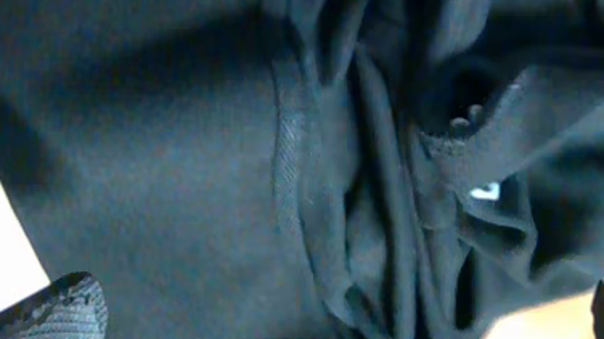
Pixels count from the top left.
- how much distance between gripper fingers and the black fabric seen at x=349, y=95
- 2.6 in
